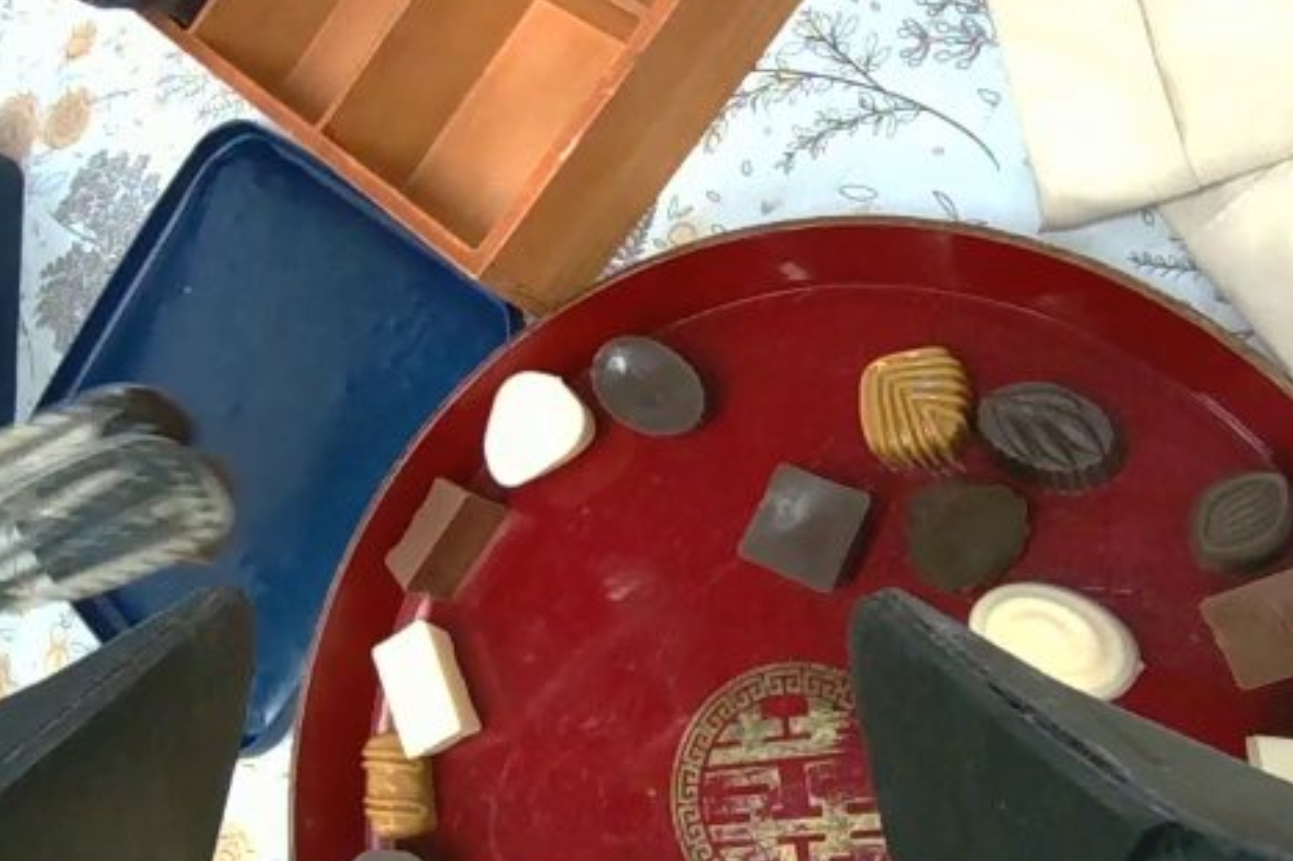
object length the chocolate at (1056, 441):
35 mm
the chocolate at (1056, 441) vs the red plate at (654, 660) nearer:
The chocolate
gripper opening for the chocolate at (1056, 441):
24 mm
